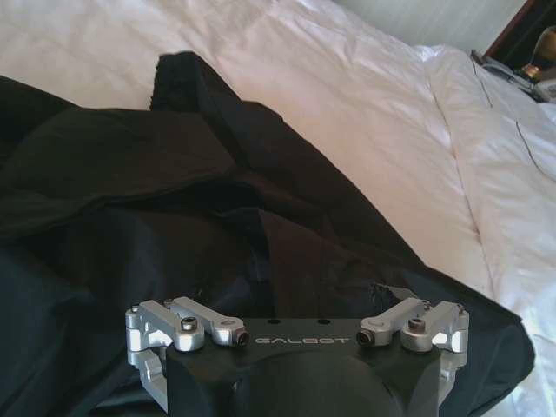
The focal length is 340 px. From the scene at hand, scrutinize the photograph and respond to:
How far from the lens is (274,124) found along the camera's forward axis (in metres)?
0.405

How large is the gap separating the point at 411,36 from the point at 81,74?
3.365 meters

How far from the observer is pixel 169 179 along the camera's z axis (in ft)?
0.958

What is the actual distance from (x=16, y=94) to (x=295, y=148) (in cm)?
28.6

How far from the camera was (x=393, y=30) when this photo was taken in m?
3.045

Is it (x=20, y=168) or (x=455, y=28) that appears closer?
(x=20, y=168)

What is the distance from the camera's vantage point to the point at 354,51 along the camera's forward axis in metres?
1.032

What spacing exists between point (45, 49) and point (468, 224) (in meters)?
0.684

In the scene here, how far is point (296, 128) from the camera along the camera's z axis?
57.0 cm

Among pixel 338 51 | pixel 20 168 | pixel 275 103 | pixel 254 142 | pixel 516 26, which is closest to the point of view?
pixel 20 168

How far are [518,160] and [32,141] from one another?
845mm

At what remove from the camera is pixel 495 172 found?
0.659m

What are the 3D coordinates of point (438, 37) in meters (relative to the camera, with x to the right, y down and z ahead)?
(1.475, -1.555, 3.028)

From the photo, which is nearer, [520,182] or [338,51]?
[520,182]

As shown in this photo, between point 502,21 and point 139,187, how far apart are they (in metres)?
3.714

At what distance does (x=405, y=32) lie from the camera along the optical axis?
3089mm

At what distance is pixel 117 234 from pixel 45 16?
18.85 inches

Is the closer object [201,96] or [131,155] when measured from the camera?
[131,155]

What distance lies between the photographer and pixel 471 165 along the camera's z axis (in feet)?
2.239

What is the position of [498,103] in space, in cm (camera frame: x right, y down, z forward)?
(68.8, -32.9, 103.4)

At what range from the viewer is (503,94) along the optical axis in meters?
1.146

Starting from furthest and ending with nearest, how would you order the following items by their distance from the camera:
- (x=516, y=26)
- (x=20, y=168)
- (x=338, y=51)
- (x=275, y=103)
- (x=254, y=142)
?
(x=516, y=26), (x=338, y=51), (x=275, y=103), (x=254, y=142), (x=20, y=168)

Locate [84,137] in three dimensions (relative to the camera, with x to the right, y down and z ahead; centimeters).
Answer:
(-16.7, -6.4, 29.7)
